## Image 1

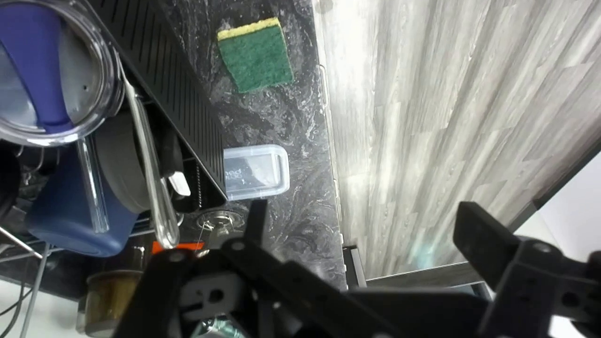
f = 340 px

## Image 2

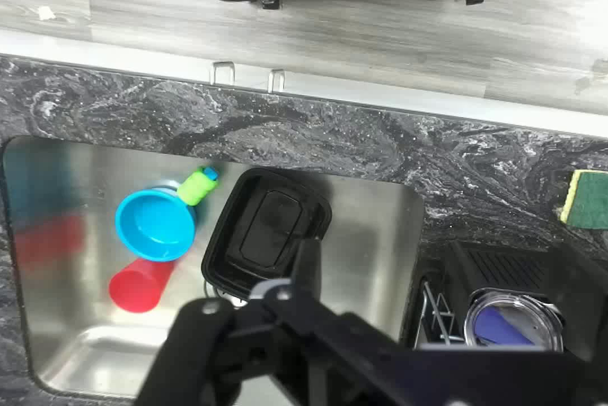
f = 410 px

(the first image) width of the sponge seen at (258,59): 0.074 m
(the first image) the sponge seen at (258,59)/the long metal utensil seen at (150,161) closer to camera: The long metal utensil
